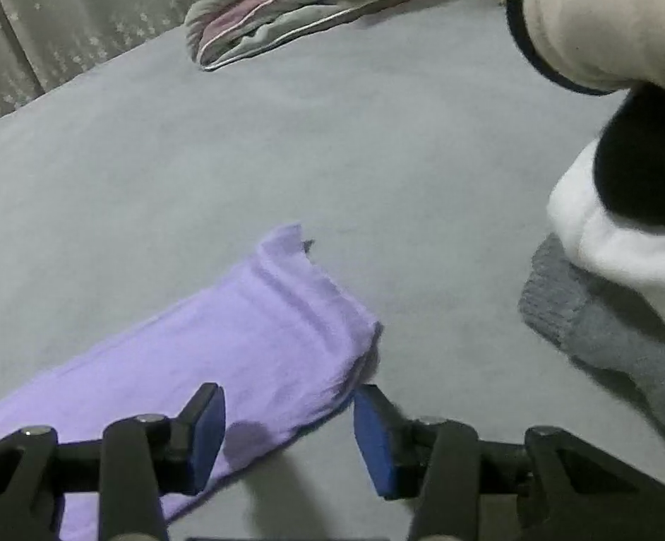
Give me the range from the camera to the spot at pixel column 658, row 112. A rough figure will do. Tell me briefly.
Approximately 4 inches.
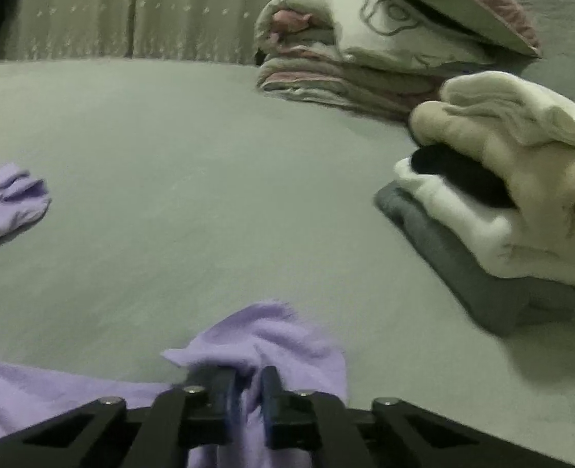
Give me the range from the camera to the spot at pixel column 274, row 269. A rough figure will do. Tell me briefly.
Approximately 10 inches.
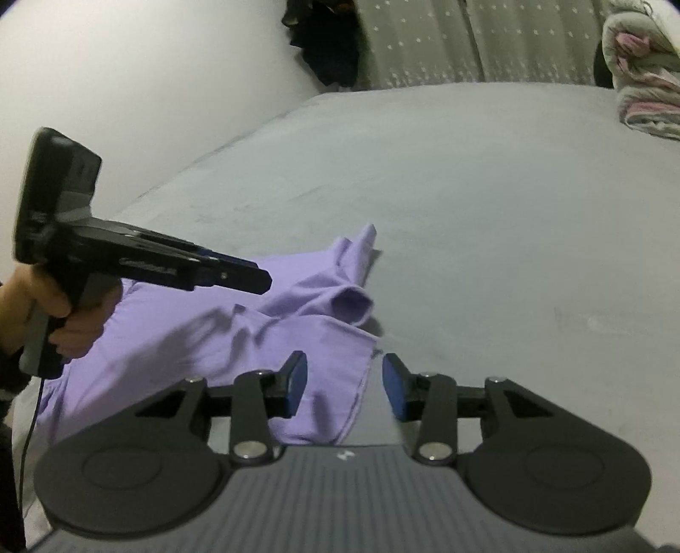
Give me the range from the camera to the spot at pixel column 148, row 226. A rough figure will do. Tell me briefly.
Approximately 26 inches.
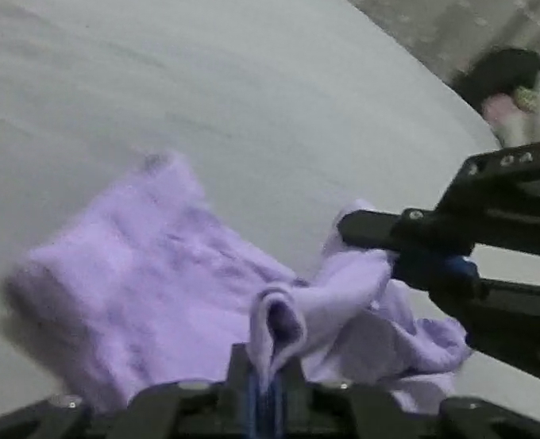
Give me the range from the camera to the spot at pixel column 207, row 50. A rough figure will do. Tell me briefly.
Approximately 18 inches.
